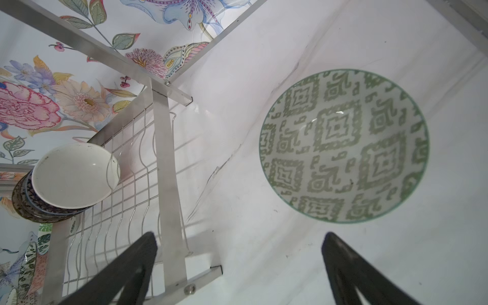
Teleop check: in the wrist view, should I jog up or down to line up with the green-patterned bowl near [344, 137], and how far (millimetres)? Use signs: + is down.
-15
